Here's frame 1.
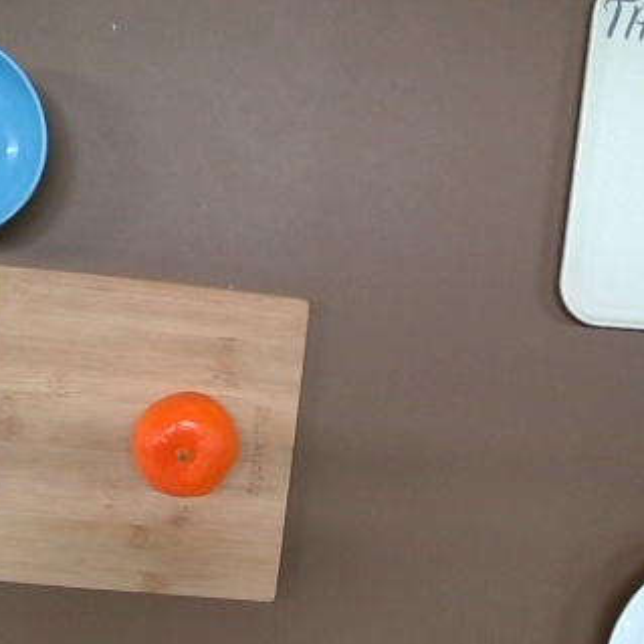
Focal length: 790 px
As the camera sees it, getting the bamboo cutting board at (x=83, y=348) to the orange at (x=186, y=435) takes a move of 82 mm to the right, 61 mm down and 42 mm back.
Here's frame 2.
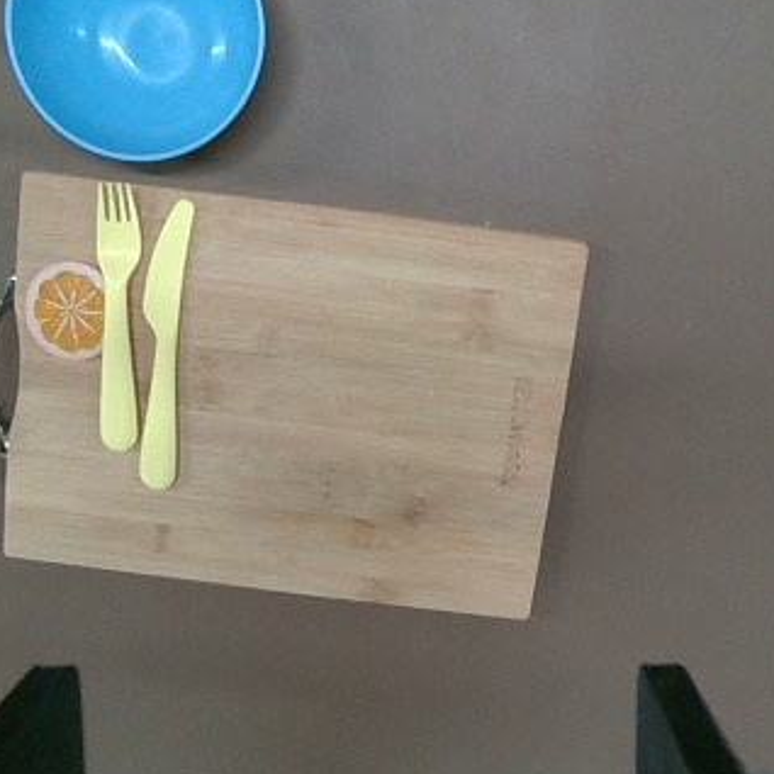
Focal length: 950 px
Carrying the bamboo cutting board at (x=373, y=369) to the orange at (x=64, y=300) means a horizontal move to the left in the frame.
